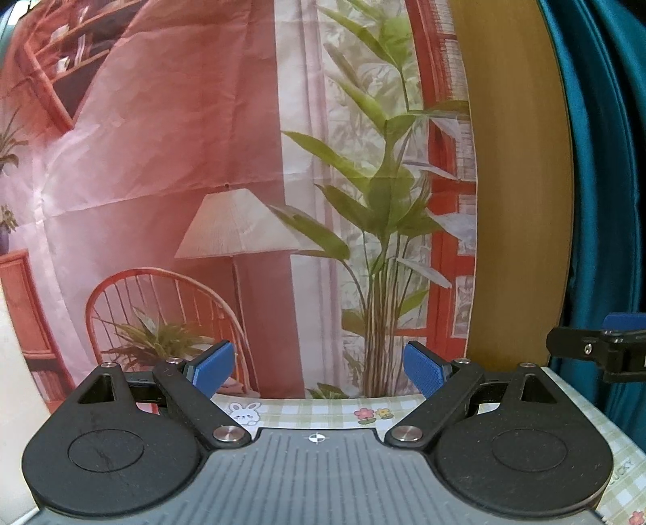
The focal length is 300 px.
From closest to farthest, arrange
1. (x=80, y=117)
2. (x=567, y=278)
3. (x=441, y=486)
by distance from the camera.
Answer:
(x=441, y=486)
(x=80, y=117)
(x=567, y=278)

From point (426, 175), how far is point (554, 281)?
16.12 inches

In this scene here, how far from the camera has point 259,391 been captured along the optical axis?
0.660 m

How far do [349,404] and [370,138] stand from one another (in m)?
0.523

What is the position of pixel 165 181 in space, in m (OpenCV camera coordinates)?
(-0.269, -0.160, 0.481)

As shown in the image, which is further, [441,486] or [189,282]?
[189,282]

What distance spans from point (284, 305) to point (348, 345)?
157 mm

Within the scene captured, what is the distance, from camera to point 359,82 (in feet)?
1.488

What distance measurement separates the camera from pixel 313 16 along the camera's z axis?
0.405m

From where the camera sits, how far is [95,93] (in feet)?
1.346

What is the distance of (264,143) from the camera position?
0.479m

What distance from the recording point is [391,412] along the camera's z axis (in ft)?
1.799

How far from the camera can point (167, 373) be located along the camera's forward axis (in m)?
0.084

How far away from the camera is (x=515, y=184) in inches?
19.02

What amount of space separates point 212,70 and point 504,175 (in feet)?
1.918

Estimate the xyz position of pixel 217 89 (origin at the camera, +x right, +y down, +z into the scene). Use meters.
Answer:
(-0.170, -0.317, 0.443)

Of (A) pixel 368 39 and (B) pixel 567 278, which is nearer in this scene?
(A) pixel 368 39

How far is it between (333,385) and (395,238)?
1.168 ft

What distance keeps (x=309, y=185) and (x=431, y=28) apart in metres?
0.420

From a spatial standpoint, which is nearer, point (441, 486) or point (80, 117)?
point (441, 486)

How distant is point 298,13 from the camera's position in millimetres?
401

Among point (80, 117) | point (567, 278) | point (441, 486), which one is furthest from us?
point (567, 278)

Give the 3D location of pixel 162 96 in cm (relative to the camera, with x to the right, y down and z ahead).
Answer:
(-27.9, -31.8, 43.5)
